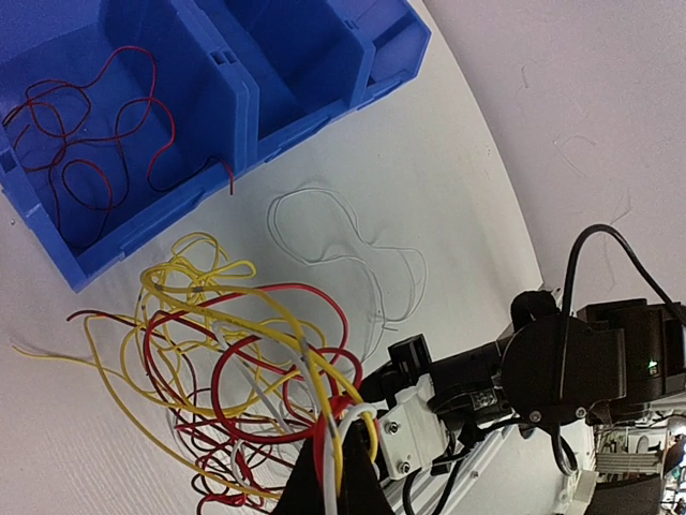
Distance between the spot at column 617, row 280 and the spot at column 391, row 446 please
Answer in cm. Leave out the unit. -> 68.6
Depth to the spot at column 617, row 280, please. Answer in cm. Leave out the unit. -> 58.5
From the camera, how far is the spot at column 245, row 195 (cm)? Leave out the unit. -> 32.6
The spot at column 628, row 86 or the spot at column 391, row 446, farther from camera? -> spot at column 628, row 86
